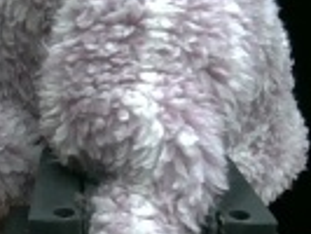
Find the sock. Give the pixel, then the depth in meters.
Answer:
(99, 92), 0.085 meters

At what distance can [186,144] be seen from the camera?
0.277ft

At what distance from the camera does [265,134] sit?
113mm

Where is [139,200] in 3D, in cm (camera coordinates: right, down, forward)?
(-0.3, 1.4, 8.3)

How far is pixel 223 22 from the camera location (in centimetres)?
9.6

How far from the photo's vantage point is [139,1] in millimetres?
90

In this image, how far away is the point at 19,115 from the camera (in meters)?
0.103

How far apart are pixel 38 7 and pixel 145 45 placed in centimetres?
2.3

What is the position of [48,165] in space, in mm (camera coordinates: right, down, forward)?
(-20, 9, 91)

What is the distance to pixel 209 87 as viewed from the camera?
9.2 cm

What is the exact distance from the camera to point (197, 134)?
3.40 inches

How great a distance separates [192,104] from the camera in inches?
3.50
